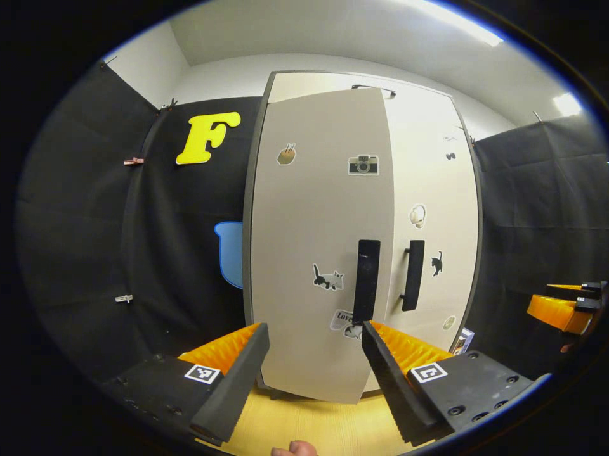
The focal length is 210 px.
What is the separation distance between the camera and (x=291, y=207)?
13.34 inches

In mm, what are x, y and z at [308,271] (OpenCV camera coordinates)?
(6, 79, 318)

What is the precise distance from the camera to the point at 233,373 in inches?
2.80

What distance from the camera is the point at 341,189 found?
29.8cm

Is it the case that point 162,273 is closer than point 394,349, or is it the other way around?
point 394,349

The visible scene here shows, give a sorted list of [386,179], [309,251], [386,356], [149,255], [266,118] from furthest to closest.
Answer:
[149,255], [266,118], [309,251], [386,179], [386,356]

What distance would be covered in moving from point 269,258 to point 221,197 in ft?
1.858

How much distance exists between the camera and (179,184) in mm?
776

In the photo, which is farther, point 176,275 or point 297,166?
point 176,275

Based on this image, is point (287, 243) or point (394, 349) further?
point (287, 243)

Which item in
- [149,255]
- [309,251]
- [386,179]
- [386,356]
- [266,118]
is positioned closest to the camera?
[386,356]

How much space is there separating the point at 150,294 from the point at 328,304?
2.914ft

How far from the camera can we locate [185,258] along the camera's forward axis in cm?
76.7

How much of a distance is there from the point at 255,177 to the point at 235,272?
55.7 centimetres

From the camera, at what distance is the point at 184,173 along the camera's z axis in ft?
2.562

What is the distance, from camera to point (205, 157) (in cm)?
79.3

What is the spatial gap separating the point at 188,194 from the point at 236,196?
232mm

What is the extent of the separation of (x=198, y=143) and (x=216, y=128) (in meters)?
0.119

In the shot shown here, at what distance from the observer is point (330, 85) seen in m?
0.391

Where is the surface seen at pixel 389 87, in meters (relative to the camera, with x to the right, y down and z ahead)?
(0.215, -0.420, 0.373)

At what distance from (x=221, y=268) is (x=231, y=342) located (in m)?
0.749

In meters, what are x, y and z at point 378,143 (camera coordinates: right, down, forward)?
(0.112, -0.148, 0.272)

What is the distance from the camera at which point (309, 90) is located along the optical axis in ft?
1.285
